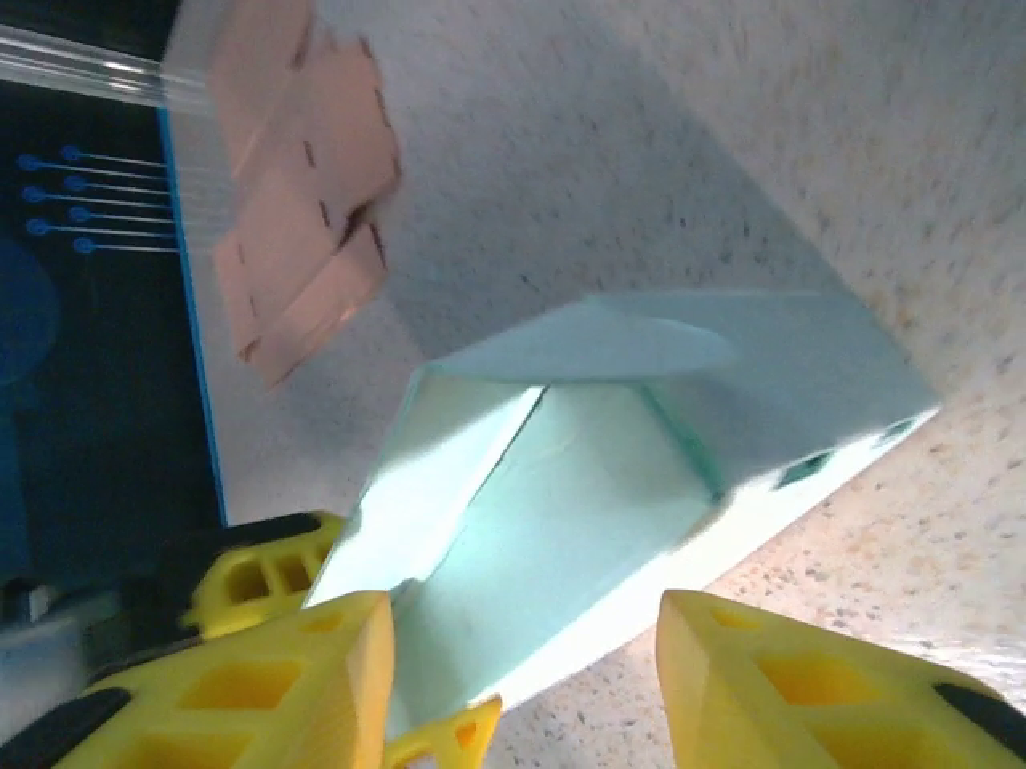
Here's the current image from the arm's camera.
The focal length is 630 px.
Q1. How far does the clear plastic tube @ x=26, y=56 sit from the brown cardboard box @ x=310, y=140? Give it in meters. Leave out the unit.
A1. 0.513

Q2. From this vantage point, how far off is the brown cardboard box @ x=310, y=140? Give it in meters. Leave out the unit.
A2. 0.414

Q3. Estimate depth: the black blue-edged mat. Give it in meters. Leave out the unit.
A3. 0.662

